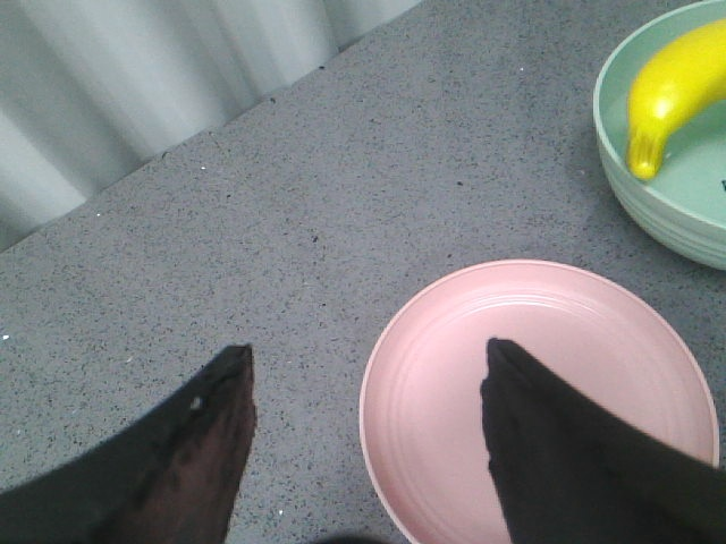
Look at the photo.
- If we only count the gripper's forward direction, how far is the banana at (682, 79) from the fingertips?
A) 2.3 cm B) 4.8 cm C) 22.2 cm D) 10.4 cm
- C
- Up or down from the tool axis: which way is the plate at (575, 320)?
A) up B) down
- B
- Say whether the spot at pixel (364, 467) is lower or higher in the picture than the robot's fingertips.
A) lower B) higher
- A
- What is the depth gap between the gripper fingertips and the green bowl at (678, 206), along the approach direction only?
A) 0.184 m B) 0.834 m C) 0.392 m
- A
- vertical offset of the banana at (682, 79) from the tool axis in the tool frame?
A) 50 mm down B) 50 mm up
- B
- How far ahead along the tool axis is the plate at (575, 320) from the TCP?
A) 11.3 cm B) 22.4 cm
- B
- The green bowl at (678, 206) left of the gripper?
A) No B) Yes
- A
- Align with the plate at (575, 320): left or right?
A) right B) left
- A
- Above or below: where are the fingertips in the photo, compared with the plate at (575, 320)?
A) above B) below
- B
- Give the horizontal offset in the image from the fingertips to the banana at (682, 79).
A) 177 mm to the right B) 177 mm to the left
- A
